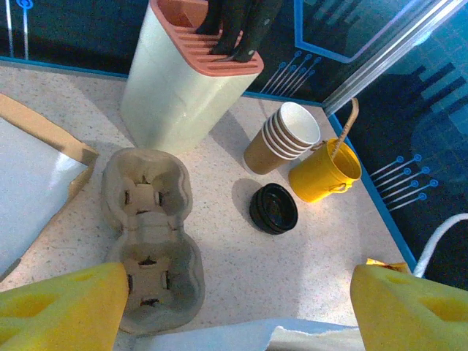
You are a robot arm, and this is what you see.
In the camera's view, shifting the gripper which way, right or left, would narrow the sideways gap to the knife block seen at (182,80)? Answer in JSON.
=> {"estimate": "left"}
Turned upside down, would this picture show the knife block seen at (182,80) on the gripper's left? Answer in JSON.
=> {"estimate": "no"}
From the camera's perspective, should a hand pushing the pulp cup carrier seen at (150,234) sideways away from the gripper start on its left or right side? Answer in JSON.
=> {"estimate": "right"}
